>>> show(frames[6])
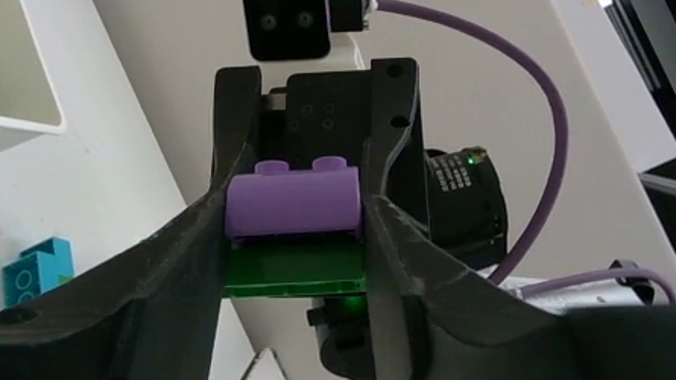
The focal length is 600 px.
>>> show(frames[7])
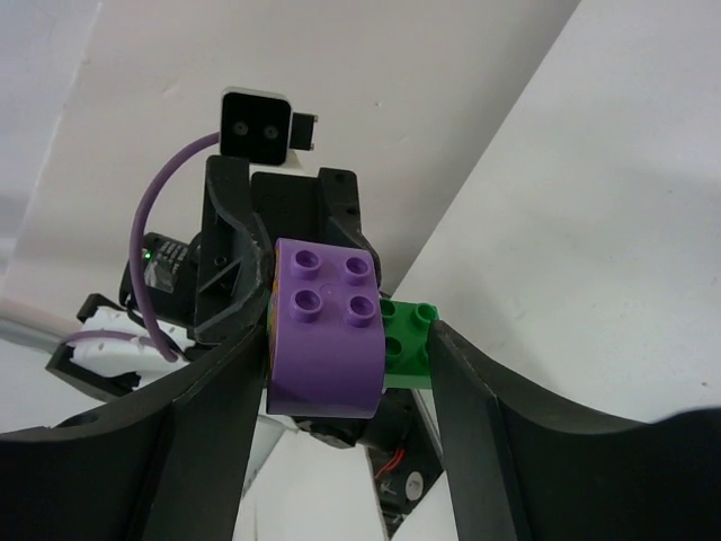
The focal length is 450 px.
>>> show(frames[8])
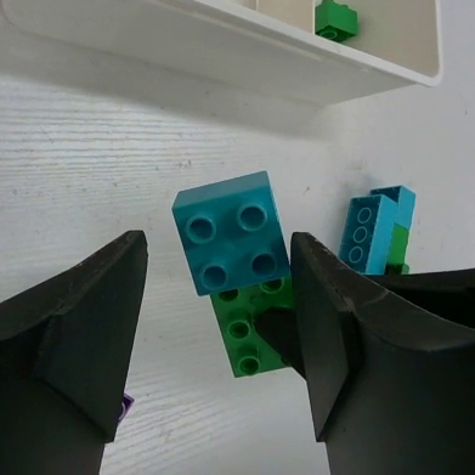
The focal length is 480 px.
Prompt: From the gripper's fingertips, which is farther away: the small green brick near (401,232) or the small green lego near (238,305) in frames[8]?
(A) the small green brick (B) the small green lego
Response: (A) the small green brick

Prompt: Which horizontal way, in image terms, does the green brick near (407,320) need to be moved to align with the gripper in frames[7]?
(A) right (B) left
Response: (B) left

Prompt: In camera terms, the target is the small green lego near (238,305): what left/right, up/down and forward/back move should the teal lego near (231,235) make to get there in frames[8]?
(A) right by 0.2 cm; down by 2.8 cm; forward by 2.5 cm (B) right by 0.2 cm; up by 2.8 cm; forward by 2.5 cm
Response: (A) right by 0.2 cm; down by 2.8 cm; forward by 2.5 cm

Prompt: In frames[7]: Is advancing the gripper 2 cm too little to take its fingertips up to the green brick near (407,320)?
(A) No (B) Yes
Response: (A) No

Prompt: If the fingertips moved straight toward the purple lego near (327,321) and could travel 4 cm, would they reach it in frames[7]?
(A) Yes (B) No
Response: (A) Yes

